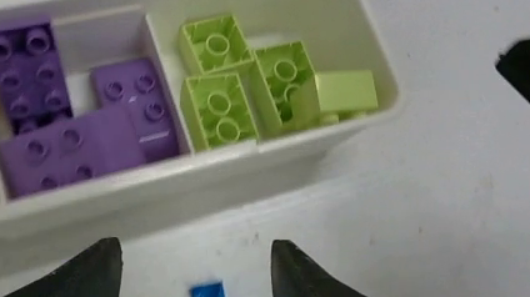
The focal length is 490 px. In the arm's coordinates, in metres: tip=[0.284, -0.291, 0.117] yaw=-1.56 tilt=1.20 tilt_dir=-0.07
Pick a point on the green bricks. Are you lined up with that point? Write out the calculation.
Green bricks: at (219, 102)
Spot straight below the gripper: (170, 291)
Offset right in the picture ≈ 0.022 m
Offset up in the picture ≈ 0.097 m
Picture right, in the arm's axes = (cos(yaw), sin(yaw)) = (cos(-1.56), sin(-1.56)) = (0.011, -1.000)
Picture up, in the arm's axes = (-sin(yaw), cos(yaw)) = (1.000, 0.011)
Move = offset right × picture right + offset up × picture up = 0.022 × (0.011, -1.000) + 0.097 × (1.000, 0.011) = (0.097, -0.021) m
New position = tip + move = (0.284, -0.291) + (0.097, -0.021) = (0.381, -0.312) m
Length of the move = √(0.097² + (-0.021)²) = 0.099 m
Lined up (within 0.02 m)? 0.099 ≥ 0.02, so no
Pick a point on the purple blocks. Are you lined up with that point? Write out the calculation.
Purple blocks: at (56, 146)
Spot straight below the gripper: (170, 291)
Offset right in the picture ≈ -0.053 m
Offset up in the picture ≈ 0.054 m
Picture right, in the arm's axes = (cos(yaw), sin(yaw)) = (cos(-1.56), sin(-1.56)) = (0.011, -1.000)
Picture up, in the arm's axes = (-sin(yaw), cos(yaw)) = (1.000, 0.011)
Move = offset right × picture right + offset up × picture up = -0.053 × (0.011, -1.000) + 0.054 × (1.000, 0.011) = (0.053, 0.054) m
New position = tip + move = (0.284, -0.291) + (0.053, 0.054) = (0.337, -0.237) m
Length of the move = √(0.053² + 0.054²) = 0.076 m
Lined up (within 0.02 m)? 0.076 ≥ 0.02, so no
